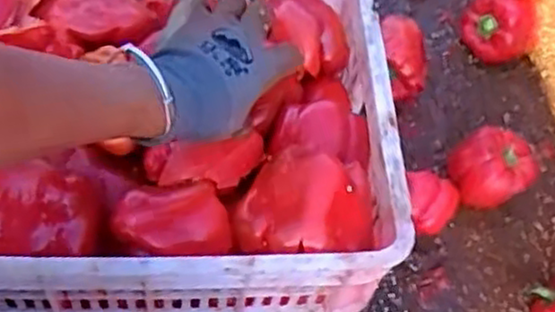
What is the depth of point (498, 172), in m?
0.86
